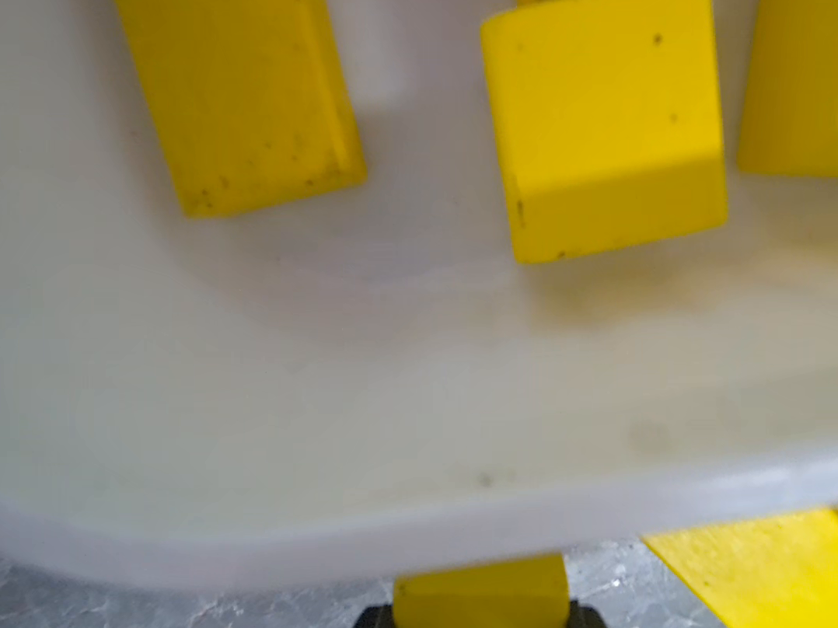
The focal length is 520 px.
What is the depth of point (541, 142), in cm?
7.0
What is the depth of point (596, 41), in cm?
6.6
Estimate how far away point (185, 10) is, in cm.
7.8
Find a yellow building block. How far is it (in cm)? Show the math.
Location: (599, 64)
Edges: (496, 135), (718, 100)
Apparent size = √((718 - 496)² + (135 - 100)²) = 225 px
Real size ≈ 2.9 cm
Depth = focal length · real size / apparent size = 520 · 2.9 / 225 = 6.7 cm
